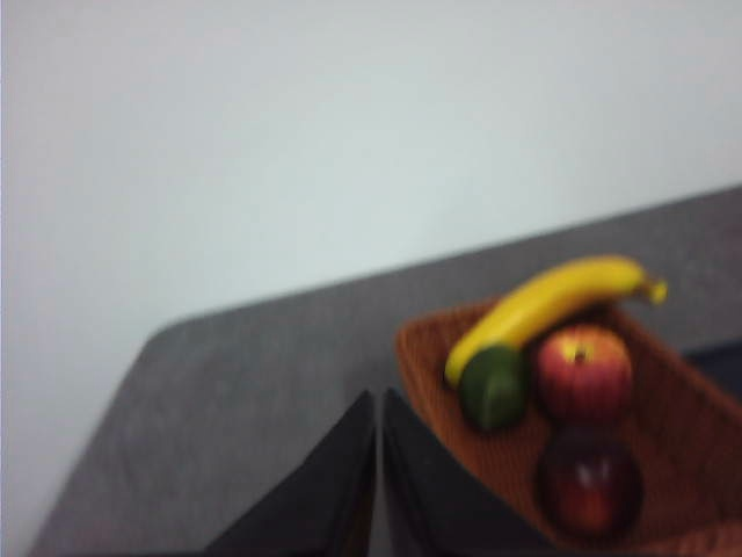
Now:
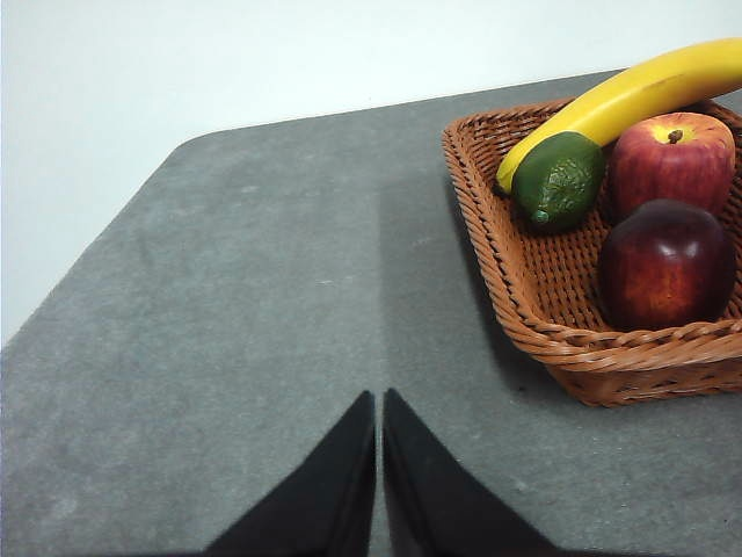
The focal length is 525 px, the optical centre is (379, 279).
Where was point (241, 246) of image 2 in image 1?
[222, 458]
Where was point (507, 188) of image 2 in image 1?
[454, 383]
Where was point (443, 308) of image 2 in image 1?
hidden
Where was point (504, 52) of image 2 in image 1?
[437, 232]
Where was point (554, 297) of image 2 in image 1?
hidden
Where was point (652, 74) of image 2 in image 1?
[556, 287]
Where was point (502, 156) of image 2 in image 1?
[447, 351]
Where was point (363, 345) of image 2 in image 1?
out of view
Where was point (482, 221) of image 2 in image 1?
hidden
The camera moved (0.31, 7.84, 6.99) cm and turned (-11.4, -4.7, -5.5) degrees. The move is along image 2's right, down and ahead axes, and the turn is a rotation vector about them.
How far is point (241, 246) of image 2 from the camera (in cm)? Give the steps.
Match in image 1: (222, 458)
Lens distortion: small
Corrected for the turn = (222, 458) rotated by (11.4, 4.7, 5.5) degrees = (263, 332)
Parallax in y = 332 - 246 = 86 px
Pixels from centre = 332 - 279 = 53 px
Depth = (focal length × move down - pixels from centre × move ahead) / parallax = (525 × 7.84 - 53 × 6.99) / 86 = (4116 - 370.47) / 86 = 3745.53 / 86 = 43.6 cm
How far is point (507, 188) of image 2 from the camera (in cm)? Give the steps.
Match in image 1: (454, 383)
Lens distortion: small
Corrected for the turn = (454, 383) rotated by (11.4, 4.7, 5.5) degrees = (491, 287)
Parallax in y = 287 - 188 = 99 px
Pixels from centre = 287 - 279 = 8 px
Depth = (focal length × move down - pixels from centre × move ahead) / parallax = (525 × 7.84 - 8 × 6.99) / 99 = (4116 - 55.92) / 99 = 4060.08 / 99 = 41.0 cm
